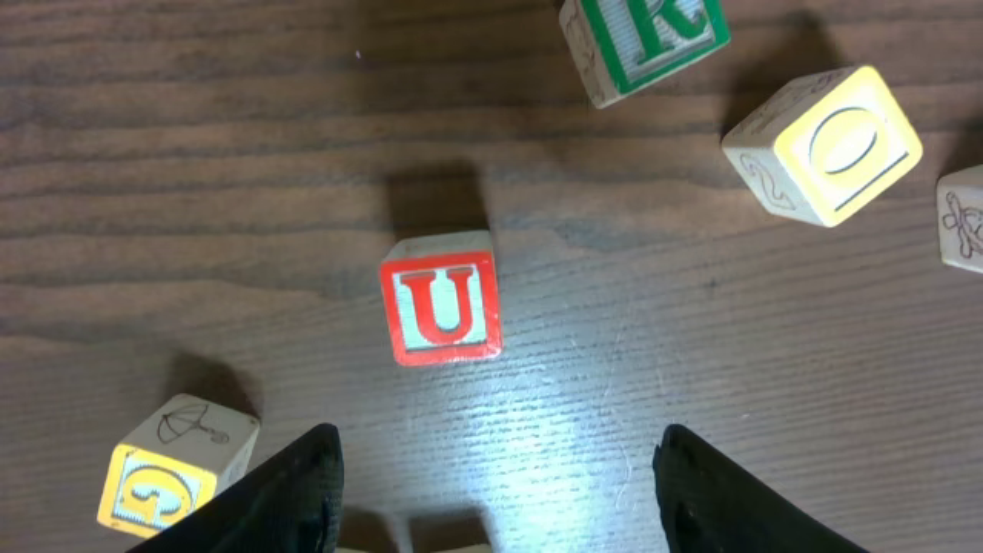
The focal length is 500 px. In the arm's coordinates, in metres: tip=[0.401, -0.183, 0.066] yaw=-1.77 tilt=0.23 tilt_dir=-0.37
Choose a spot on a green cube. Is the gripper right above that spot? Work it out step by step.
Green cube: at (636, 39)
Where the gripper would land: (485, 363)
Error right in the image ≈ 0.034 m
Error up in the image ≈ 0.083 m
Image right, in the arm's axes = (cos(yaw), sin(yaw)) = (cos(-1.77), sin(-1.77)) = (-0.198, -0.980)
Image up, in the arm's axes = (-sin(yaw), cos(yaw)) = (0.980, -0.198)
Move = error right × image right + error up × image up = 0.034 × (-0.198, -0.980) + 0.083 × (0.980, -0.198) = (0.075, -0.050) m
Goal = tip + move = (0.401, -0.183) + (0.075, -0.050) = (0.476, -0.233) m
Distance to move = √(0.075² + (-0.050)²) = 0.090 m
Lined up (within 0.02 m)? 0.090 ≥ 0.02, so no
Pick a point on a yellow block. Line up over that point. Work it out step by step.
Yellow block: at (155, 490)
Where the gripper would land: (485, 363)
Error right in the image ≈ -0.098 m
Error up in the image ≈ -0.041 m
Image right, in the arm's axes = (cos(yaw), sin(yaw)) = (cos(-1.77), sin(-1.77)) = (-0.198, -0.980)
Image up, in the arm's axes = (-sin(yaw), cos(yaw)) = (0.980, -0.198)
Move = error right × image right + error up × image up = -0.098 × (-0.198, -0.980) + (-0.041) × (0.980, -0.198) = (-0.021, 0.104) m
Goal = tip + move = (0.401, -0.183) + (-0.021, 0.104) = (0.380, -0.079) m
Distance to move = √((-0.021)² + 0.104²) = 0.106 m
Lined up already (within 0.02 m)? 0.106 ≥ 0.02, so no
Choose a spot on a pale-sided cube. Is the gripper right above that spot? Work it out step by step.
Pale-sided cube: at (824, 146)
Where the gripper would land: (485, 363)
Error right in the image ≈ 0.083 m
Error up in the image ≈ 0.060 m
Image right, in the arm's axes = (cos(yaw), sin(yaw)) = (cos(-1.77), sin(-1.77)) = (-0.198, -0.980)
Image up, in the arm's axes = (-sin(yaw), cos(yaw)) = (0.980, -0.198)
Move = error right × image right + error up × image up = 0.083 × (-0.198, -0.980) + 0.060 × (0.980, -0.198) = (0.042, -0.093) m
Goal = tip + move = (0.401, -0.183) + (0.042, -0.093) = (0.443, -0.276) m
Distance to move = √(0.042² + (-0.093)²) = 0.102 m
Lined up (within 0.02 m)? 0.102 ≥ 0.02, so no
